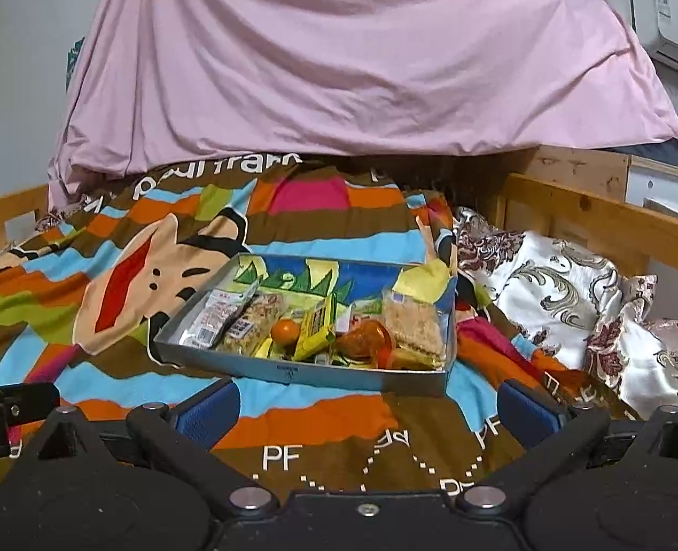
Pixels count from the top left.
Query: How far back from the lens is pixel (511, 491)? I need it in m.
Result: The camera is 0.054 m from pixel (511, 491).
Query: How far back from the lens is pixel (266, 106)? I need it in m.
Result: The camera is 0.825 m from pixel (266, 106).
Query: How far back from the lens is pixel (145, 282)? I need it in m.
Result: The camera is 0.561 m from pixel (145, 282).
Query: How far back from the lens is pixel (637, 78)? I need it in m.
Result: The camera is 0.600 m from pixel (637, 78).
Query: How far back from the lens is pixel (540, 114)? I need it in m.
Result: The camera is 0.680 m from pixel (540, 114).
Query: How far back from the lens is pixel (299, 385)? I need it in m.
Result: The camera is 0.412 m from pixel (299, 385).
